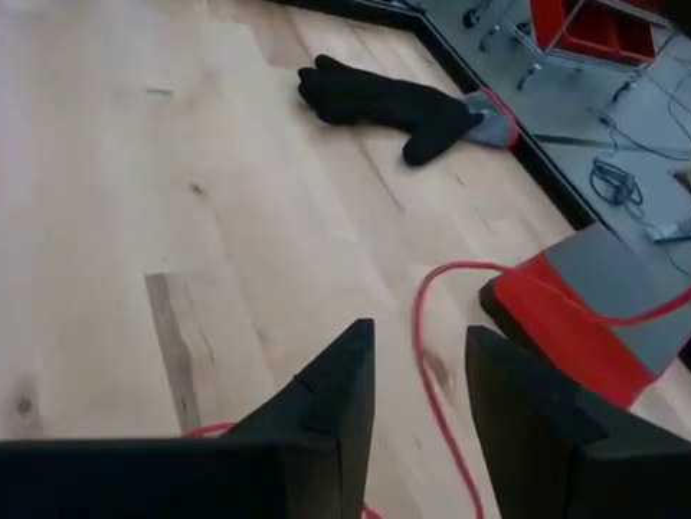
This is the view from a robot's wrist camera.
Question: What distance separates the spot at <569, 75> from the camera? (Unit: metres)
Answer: 3.26 m.

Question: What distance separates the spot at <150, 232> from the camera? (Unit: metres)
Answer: 0.25 m.

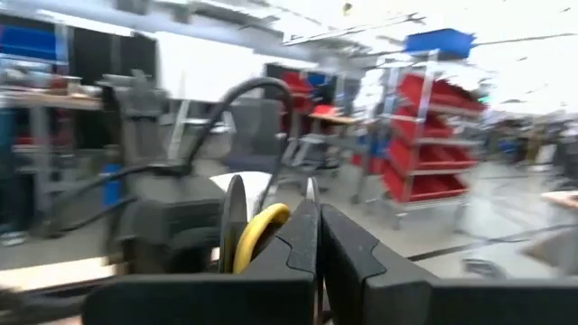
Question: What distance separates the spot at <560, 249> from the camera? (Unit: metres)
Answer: 2.76 m.

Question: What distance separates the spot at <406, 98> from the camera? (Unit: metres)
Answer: 2.90 m.

